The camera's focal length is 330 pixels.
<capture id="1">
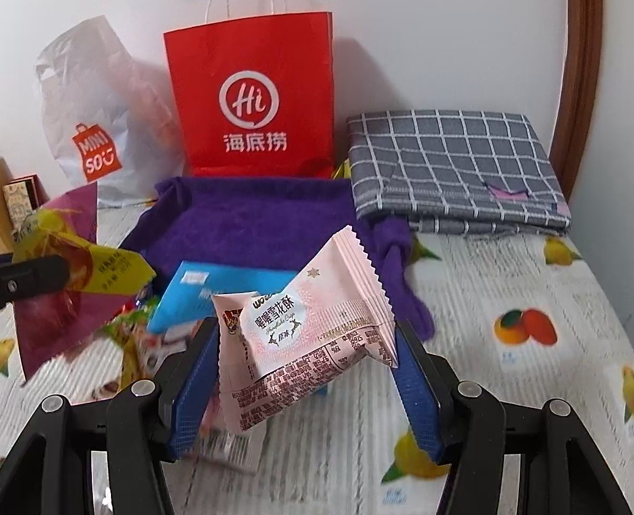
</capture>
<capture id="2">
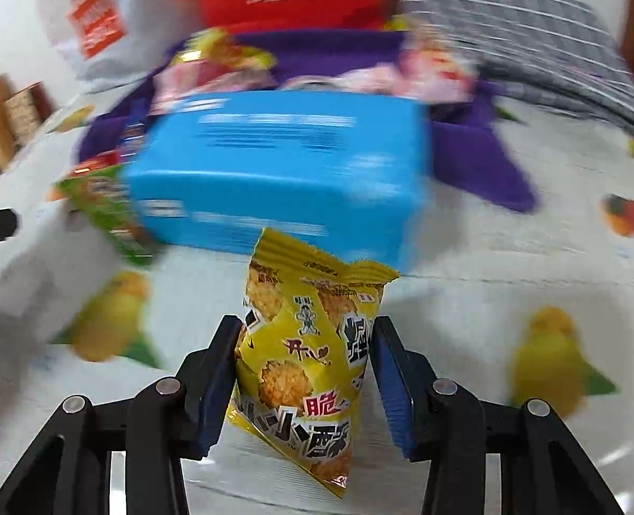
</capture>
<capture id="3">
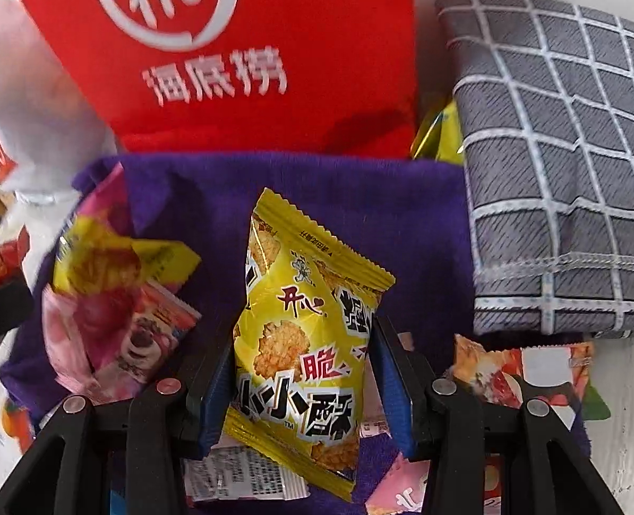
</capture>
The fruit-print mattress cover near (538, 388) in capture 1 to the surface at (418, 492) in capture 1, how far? 150 millimeters
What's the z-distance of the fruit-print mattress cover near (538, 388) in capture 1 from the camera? 238 millimeters
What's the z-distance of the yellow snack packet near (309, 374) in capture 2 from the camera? 88 millimeters
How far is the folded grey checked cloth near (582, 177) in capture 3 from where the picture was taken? 120 millimeters
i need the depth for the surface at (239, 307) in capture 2 164 millimeters
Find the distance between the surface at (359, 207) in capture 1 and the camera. 399 millimeters
